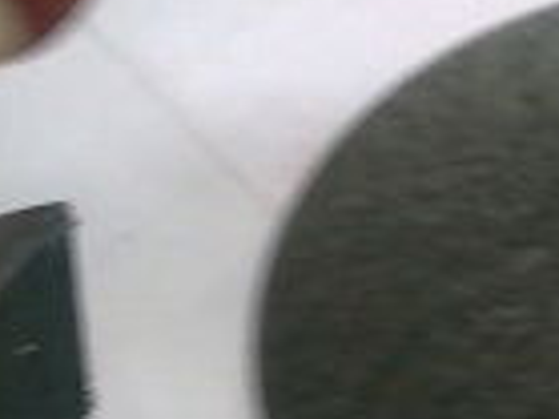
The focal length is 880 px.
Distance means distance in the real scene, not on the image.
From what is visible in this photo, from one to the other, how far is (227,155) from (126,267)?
0.06m

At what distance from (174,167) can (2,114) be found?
0.11 m

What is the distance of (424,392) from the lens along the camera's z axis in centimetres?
20.2

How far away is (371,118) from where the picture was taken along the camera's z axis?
26.4 cm

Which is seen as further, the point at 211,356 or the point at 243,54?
the point at 243,54

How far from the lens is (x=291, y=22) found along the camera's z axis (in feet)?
1.21

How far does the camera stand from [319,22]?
36.1cm

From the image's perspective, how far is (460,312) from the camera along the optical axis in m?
0.22

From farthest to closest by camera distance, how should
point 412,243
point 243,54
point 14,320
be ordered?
point 243,54
point 412,243
point 14,320

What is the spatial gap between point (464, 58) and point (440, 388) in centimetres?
11.4

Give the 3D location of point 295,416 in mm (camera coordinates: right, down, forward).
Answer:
(4, 47, 201)

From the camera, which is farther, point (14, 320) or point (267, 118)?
point (267, 118)

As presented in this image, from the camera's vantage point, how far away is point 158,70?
379mm

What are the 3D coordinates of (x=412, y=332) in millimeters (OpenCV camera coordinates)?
(33, 30, 216)

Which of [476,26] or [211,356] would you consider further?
[476,26]

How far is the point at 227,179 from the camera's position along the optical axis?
0.31 meters

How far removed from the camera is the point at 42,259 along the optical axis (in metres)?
0.09

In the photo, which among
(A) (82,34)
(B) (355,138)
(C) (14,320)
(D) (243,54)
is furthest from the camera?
(A) (82,34)

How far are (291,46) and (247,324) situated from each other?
0.14 meters

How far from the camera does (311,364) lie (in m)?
0.21

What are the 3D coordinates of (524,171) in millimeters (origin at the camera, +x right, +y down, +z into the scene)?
(69, -11, 240)

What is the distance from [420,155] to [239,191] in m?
0.07

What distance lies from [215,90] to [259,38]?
3.4cm
